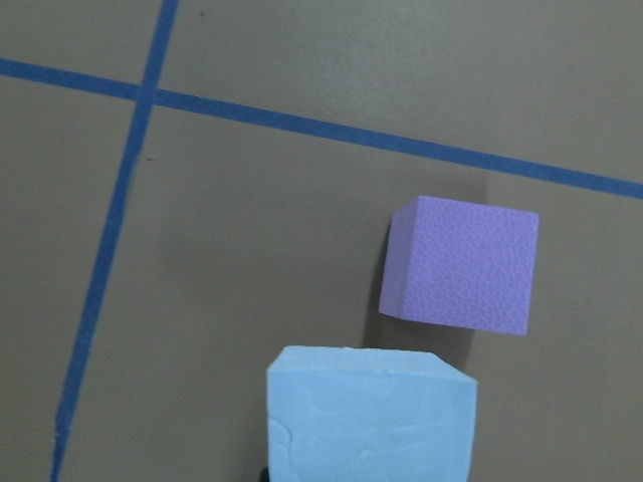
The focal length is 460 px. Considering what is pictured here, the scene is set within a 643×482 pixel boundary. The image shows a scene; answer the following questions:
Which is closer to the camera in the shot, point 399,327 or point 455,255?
point 455,255

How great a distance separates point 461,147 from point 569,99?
0.079 metres

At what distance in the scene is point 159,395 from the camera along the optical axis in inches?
10.47

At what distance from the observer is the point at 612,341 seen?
0.940 feet

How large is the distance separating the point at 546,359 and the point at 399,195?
0.442 feet

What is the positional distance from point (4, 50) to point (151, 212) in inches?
5.16

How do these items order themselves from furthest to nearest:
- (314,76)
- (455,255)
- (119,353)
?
(314,76)
(119,353)
(455,255)

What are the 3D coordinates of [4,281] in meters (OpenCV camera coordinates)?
(-0.182, 0.024, 0.265)

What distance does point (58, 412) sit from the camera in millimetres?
262

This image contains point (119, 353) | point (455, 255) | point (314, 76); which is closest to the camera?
point (455, 255)

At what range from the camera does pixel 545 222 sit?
29.0 cm

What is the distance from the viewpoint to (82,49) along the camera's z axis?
10.95 inches

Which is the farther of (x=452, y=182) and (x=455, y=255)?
(x=452, y=182)

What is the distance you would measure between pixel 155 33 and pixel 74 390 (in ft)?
0.709

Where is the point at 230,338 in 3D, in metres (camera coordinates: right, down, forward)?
(-0.053, 0.058, 0.271)

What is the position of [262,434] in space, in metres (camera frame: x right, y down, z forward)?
(-0.034, 0.113, 0.268)

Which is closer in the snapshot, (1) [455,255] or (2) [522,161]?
(1) [455,255]

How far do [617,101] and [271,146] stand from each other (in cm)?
22.5

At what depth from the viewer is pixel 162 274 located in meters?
0.271

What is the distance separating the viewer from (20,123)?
27.2 centimetres

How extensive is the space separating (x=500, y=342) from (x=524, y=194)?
0.094m

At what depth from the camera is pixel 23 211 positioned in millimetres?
268

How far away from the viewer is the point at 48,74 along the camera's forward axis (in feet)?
0.903
